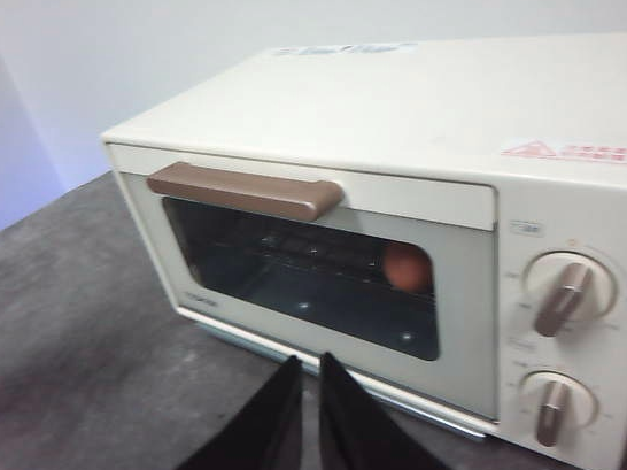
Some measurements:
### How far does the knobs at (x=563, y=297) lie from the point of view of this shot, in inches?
8.5 inches.

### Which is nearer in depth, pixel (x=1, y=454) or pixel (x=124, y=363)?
Pixel (x=1, y=454).

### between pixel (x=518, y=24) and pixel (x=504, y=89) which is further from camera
Pixel (x=518, y=24).

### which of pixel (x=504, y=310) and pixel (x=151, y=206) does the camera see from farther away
Pixel (x=151, y=206).

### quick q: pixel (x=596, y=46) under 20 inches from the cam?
Yes.

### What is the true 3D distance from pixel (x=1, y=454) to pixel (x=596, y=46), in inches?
20.8 inches.

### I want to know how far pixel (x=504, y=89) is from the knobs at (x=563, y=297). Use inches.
5.6 inches.

